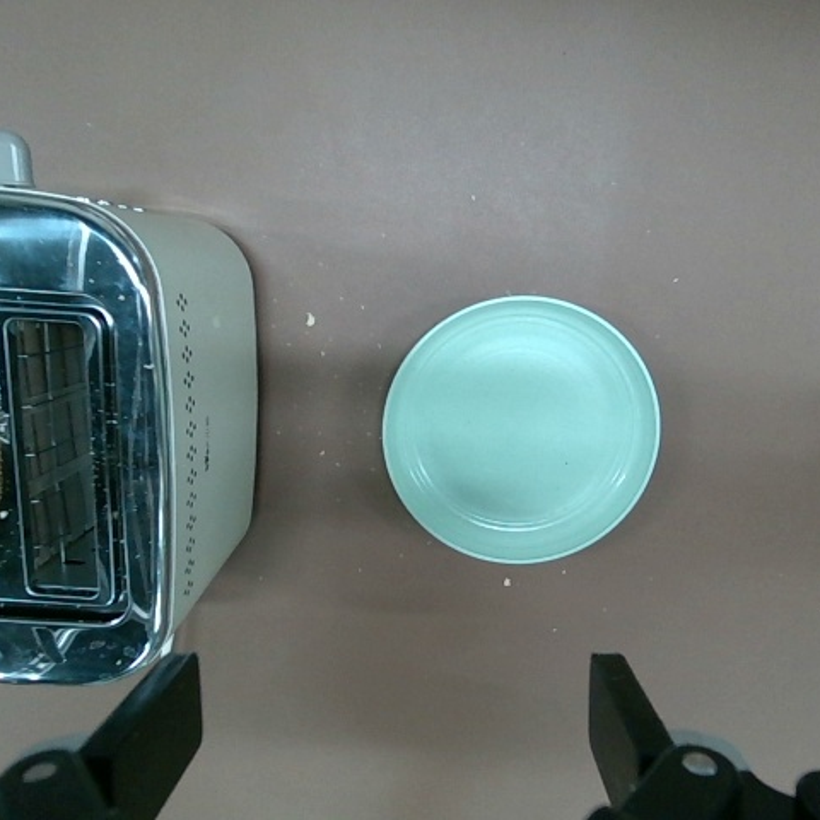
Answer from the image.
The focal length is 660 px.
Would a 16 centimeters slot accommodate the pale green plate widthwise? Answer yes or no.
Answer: No
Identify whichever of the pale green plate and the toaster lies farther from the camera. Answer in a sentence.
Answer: For the pale green plate versus the toaster, the deeper object is the pale green plate.
